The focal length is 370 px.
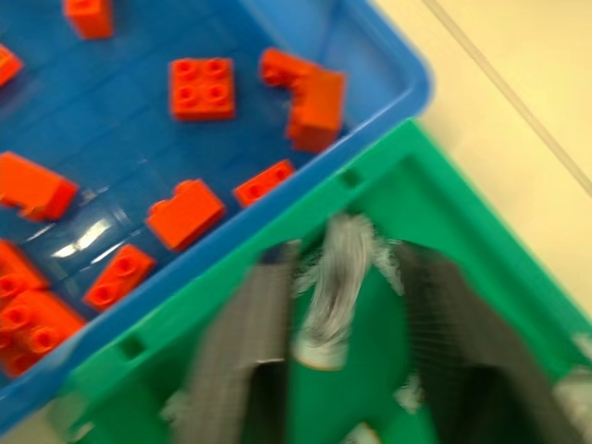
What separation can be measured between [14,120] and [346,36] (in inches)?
6.93

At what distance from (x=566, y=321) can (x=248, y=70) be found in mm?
190

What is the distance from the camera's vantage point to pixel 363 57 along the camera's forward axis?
0.166 metres

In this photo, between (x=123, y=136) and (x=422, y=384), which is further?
(x=123, y=136)

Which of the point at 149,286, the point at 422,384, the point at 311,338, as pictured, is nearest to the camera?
the point at 422,384

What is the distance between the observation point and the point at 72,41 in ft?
0.667

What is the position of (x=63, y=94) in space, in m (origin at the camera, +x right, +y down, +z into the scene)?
(-0.124, -0.069, 0.197)

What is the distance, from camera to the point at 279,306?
0.068m

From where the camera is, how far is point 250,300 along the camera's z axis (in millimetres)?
70

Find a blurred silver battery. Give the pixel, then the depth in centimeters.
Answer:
(333, 288), 16.2 centimeters

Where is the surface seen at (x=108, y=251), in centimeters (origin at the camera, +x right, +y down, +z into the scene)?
(-9.2, 1.5, 18.3)

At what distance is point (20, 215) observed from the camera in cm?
18.0

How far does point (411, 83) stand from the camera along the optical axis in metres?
0.145

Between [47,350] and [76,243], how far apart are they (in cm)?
5.4

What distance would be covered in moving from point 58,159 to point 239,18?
0.418 feet

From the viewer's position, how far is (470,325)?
6.4cm

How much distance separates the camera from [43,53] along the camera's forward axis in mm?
201

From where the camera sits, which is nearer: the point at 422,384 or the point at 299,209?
the point at 422,384
